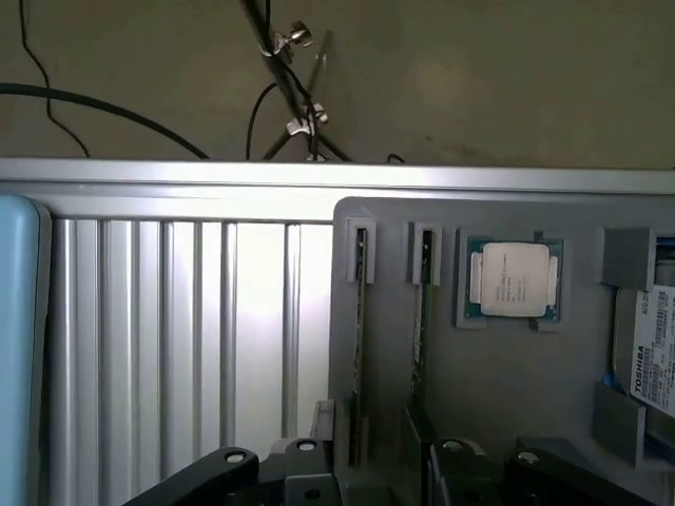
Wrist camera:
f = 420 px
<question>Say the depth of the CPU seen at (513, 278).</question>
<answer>Somewhere near 9 inches.</answer>
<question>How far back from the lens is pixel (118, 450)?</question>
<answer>That's 10 inches.</answer>
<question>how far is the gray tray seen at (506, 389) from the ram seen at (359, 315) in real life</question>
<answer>Looks like 4 inches.</answer>
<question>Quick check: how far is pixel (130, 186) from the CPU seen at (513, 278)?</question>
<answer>Around 9 inches.</answer>
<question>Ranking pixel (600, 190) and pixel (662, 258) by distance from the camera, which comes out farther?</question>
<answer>I'd go with pixel (600, 190).</answer>
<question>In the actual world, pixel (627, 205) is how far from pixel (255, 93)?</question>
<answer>That's roughly 40 inches.</answer>
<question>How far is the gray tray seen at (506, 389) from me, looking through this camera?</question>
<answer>Close to 10 inches.</answer>
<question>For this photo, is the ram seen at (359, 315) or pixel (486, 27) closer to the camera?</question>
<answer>Closer: the ram seen at (359, 315)</answer>
